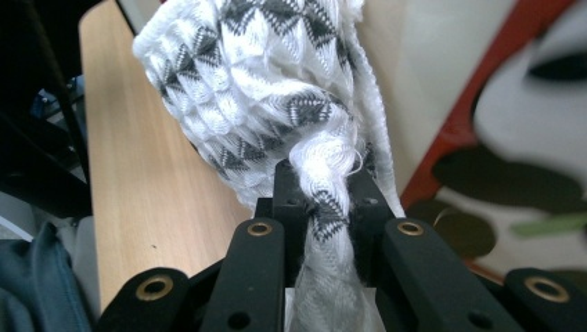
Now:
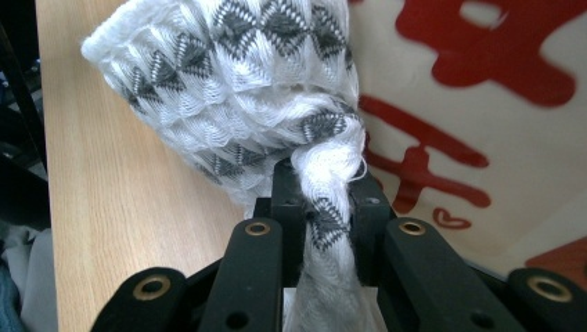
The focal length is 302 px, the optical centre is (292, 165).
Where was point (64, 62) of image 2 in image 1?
[101, 92]
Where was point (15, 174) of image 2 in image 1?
[63, 177]
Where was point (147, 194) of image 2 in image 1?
[158, 188]
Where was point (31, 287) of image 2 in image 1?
[79, 254]
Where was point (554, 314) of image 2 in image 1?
on the gripper
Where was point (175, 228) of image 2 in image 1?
[176, 211]
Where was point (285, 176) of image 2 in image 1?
on the gripper
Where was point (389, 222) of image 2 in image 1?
on the gripper
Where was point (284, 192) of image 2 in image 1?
on the gripper
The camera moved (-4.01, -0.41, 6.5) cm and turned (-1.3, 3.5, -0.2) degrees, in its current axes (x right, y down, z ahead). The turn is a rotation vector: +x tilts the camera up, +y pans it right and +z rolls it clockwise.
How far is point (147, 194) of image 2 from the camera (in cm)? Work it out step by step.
Same point in image 1: (158, 188)
Lens distortion: small
Without the rotation = (158, 188) rotated by (1.3, -3.5, 0.2) degrees = (135, 181)
Shift in y = 181 - 194 = -13 px
Pixels from centre = 181 - 165 = 16 px
Depth = (focal length · move down - pixels from centre · move ahead) / shift = (302 · (-0.41) - 16 · 6.5) / (-13) = (-123.82 - 104) / (-13) = -227.82 / (-13) = 17.5 cm
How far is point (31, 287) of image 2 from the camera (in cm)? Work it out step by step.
Same point in image 1: (79, 254)
Lens distortion: small
Without the rotation = (79, 254) rotated by (1.3, -3.5, 0.2) degrees = (51, 250)
Shift in y = 250 - 287 = -37 px
Pixels from centre = 250 - 165 = 85 px
Depth = (focal length · move down - pixels from centre · move ahead) / shift = (302 · (-0.41) - 85 · 6.5) / (-37) = (-123.82 - 552.5) / (-37) = -676.32 / (-37) = 18.3 cm
